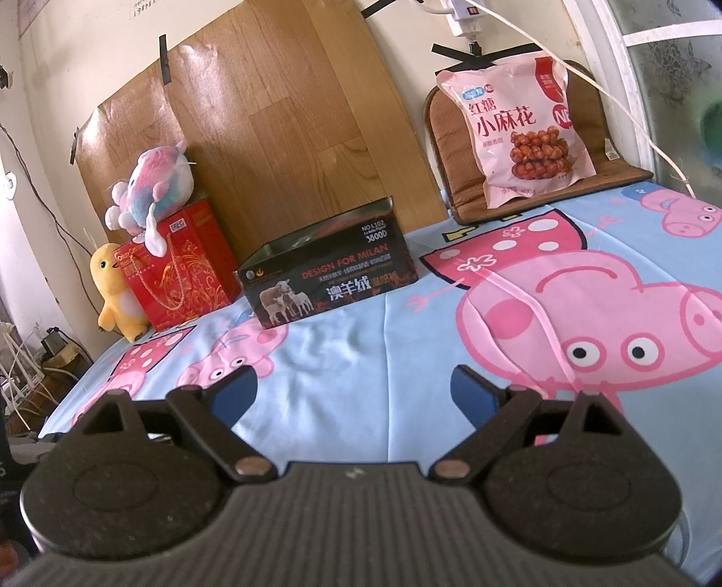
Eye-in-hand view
Tell me the distance from the camera to the surface at (515, 344). Use mm.
212 mm.
i need the depth for the pink snack bag at pixel (519, 131)
Use mm.
409 mm.
Looking at this photo, what's the depth of the wooden board at pixel (279, 122)? Use mm.
528 mm.
Need depth of the surface at (442, 256) from the camera. Use mm.
394 mm.
Is the surface at (256, 174) less than 900 mm away from where the picture was taken? (yes/no)
Yes.
